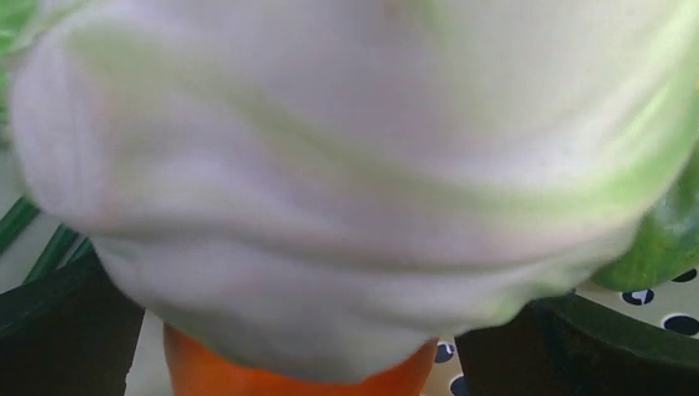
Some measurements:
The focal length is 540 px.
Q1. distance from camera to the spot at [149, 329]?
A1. The distance between the lens and the spot at [149, 329] is 16.8 centimeters.

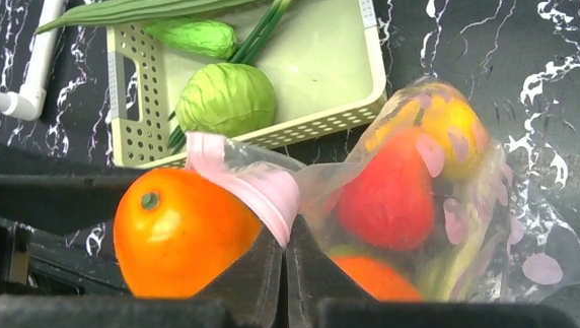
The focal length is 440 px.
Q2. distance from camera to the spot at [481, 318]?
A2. The distance between the lens and the spot at [481, 318] is 3.4 centimeters.

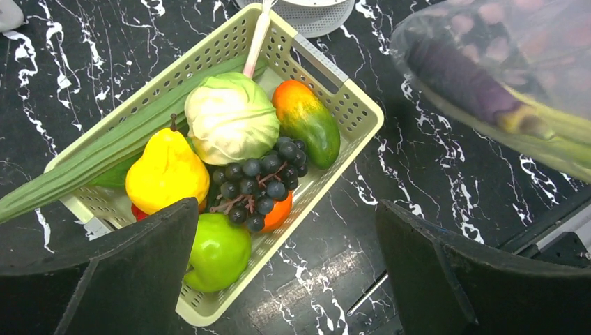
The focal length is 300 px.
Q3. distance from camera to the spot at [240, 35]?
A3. The distance between the lens and the spot at [240, 35] is 36.8 centimeters.

